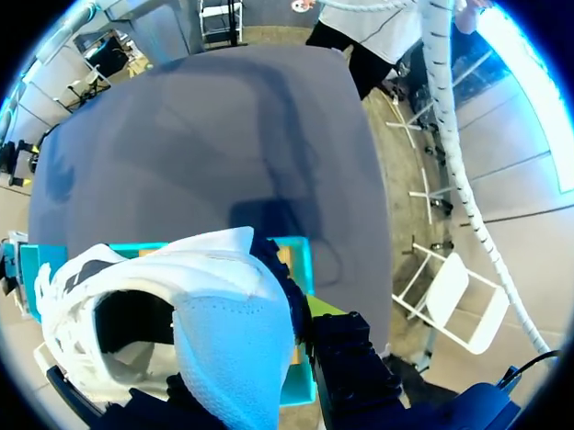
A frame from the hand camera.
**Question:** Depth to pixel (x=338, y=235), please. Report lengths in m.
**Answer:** Roughly 0.405 metres from the viewpoint.

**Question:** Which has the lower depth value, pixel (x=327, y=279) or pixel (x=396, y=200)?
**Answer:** I'd say pixel (x=327, y=279).

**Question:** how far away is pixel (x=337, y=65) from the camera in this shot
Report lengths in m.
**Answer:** Its depth is about 0.486 metres.

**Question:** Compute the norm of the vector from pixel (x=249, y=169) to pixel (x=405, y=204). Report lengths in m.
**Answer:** About 1.295 metres.

